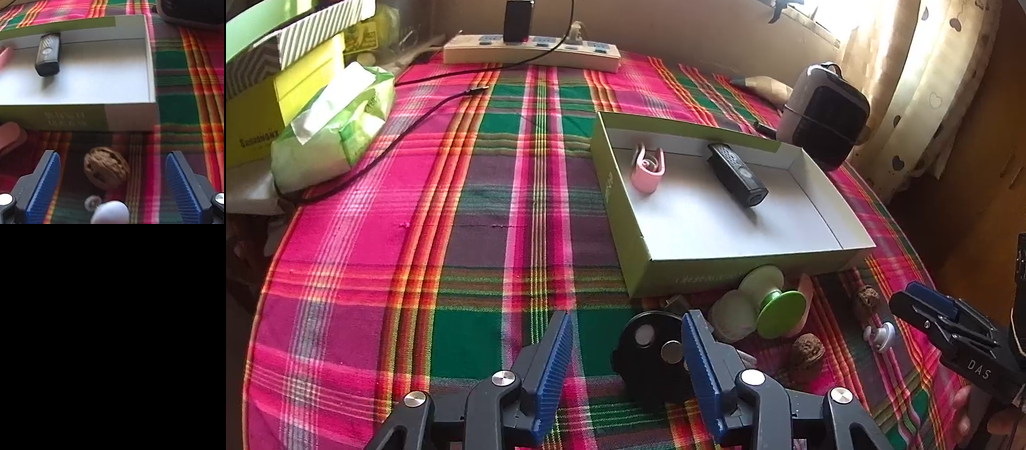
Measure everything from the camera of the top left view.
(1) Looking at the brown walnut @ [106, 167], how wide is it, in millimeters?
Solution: It measures about 33 mm.
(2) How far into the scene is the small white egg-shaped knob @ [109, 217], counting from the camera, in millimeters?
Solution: It's 118 mm away.
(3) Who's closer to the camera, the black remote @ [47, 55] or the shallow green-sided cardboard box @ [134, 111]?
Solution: Closer: the shallow green-sided cardboard box
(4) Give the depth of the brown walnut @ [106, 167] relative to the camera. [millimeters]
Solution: About 139 mm.
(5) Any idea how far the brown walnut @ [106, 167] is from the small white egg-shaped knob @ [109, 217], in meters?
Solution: Approximately 0.034 m.
